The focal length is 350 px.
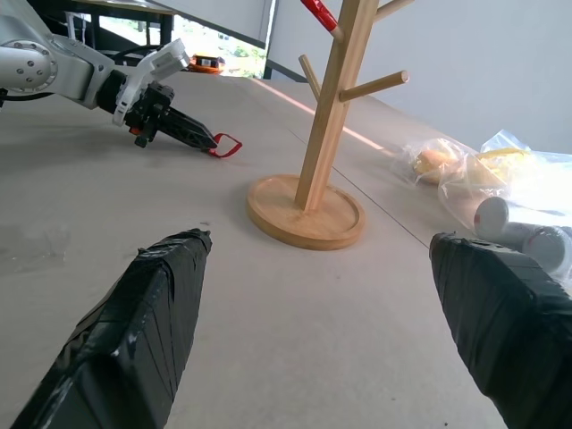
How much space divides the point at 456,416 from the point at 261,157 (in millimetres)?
345

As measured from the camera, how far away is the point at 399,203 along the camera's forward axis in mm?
431

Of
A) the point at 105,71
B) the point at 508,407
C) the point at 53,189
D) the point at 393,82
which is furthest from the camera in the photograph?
the point at 105,71

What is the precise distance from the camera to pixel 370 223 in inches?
14.77

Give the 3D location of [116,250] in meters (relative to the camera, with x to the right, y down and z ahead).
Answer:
(-0.124, 0.027, 0.267)

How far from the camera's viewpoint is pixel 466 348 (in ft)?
0.268

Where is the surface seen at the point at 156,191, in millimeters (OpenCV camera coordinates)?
(-121, -23, 345)

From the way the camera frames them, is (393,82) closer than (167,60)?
Yes

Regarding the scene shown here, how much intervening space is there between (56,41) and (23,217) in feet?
0.628

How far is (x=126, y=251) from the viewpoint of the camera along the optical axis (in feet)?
0.879

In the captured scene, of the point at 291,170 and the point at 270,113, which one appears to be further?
the point at 270,113

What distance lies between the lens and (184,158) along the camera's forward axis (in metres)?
0.414

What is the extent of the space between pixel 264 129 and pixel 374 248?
0.970ft

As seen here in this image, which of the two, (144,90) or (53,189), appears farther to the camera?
(144,90)

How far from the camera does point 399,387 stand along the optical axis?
21.3 cm

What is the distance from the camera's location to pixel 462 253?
0.084m

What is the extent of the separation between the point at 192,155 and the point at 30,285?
240 millimetres

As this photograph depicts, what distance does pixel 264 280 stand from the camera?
0.270 meters

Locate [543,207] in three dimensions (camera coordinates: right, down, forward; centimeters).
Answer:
(28.0, -0.8, 36.8)

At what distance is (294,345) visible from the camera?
225mm

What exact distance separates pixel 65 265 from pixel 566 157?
0.538 meters

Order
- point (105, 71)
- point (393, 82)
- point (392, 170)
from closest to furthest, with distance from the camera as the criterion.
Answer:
point (393, 82), point (105, 71), point (392, 170)

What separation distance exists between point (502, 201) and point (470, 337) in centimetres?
34.9
